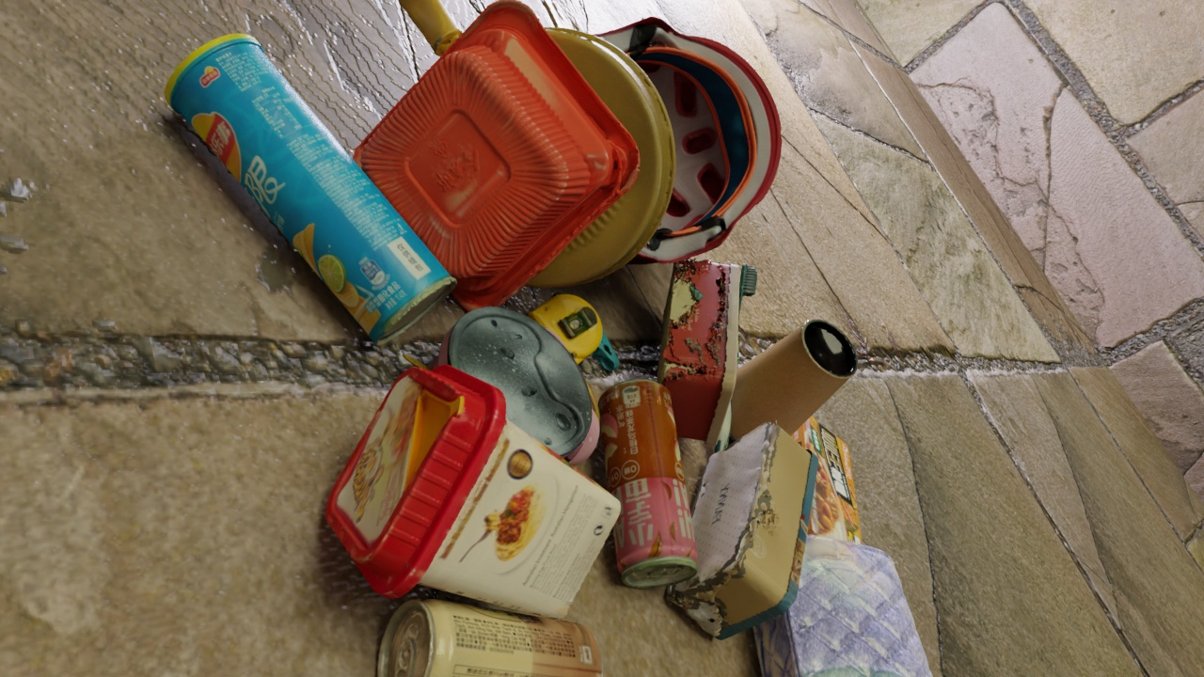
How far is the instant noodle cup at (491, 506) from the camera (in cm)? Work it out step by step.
Edges: (355, 447), (587, 573)
Actual size across the view ≈ 14.6 cm
Apparent size = √((587 - 355)² + (573 - 447)²) = 264 px
Focal length ≈ 860 px
Distance from the camera = focal length · actual size / apparent size = 860 · 14.6 / 264 = 47.6 cm
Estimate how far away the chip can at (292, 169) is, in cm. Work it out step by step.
Edges: (193, 51), (422, 316)
Actual size across the view ≈ 23.2 cm
Apparent size = √((422 - 193)² + (316 - 51)²) = 350 px
Distance from the camera = focal length · actual size / apparent size = 860 · 23.2 / 350 = 57.0 cm
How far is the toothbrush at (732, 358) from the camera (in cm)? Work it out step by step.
Edges: (749, 265), (716, 451)
Actual size across the view ≈ 17.1 cm
Apparent size = √((749 - 716)² + (451 - 265)²) = 189 px
Distance from the camera = focal length · actual size / apparent size = 860 · 17.1 / 189 = 77.8 cm
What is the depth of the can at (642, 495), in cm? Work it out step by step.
Edges: (632, 379), (661, 586)
Actual size across the view ≈ 15.5 cm
Apparent size = √((661 - 632)² + (586 - 379)²) = 209 px
Distance from the camera = focal length · actual size / apparent size = 860 · 15.5 / 209 = 63.8 cm
